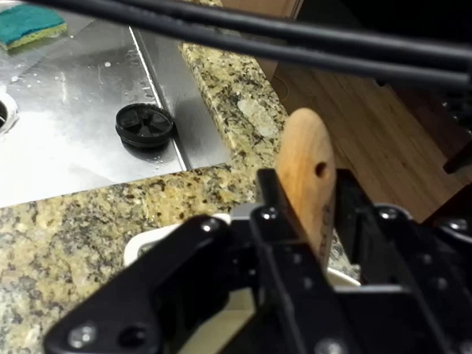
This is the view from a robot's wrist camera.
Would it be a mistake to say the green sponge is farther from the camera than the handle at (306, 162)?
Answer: No
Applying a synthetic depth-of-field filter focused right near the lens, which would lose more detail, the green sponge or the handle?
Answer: The green sponge
